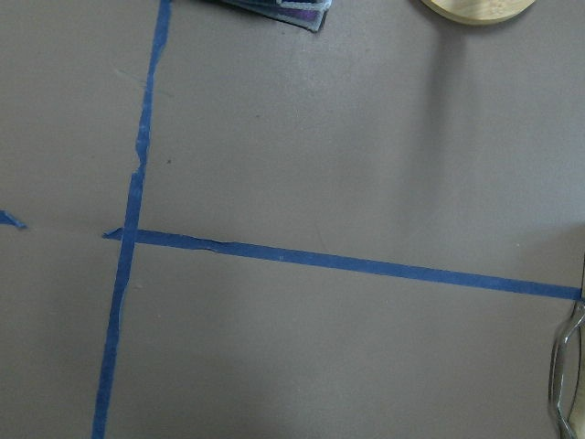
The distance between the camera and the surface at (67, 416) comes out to 0.31 m.
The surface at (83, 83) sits 0.31 m from the camera.
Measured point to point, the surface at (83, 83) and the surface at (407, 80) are 0.24 m apart.
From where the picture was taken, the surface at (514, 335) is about 0.33 m away.
